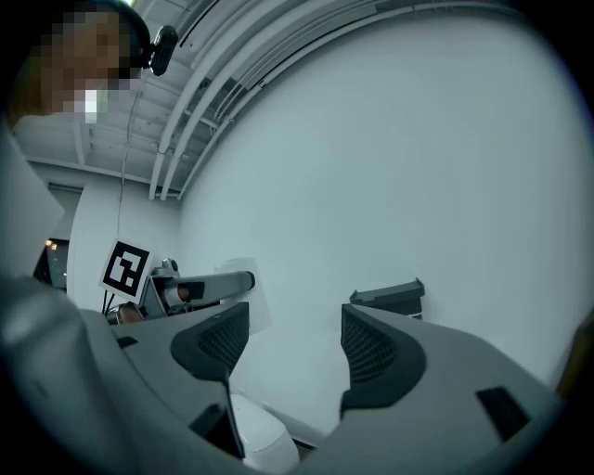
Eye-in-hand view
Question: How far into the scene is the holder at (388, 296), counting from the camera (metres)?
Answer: 0.264 metres

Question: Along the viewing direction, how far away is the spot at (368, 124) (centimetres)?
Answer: 41.8 centimetres

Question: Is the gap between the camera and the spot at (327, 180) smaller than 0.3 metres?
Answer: no

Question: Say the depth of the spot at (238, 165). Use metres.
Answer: 0.891 metres

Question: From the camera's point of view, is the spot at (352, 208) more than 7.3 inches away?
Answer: yes

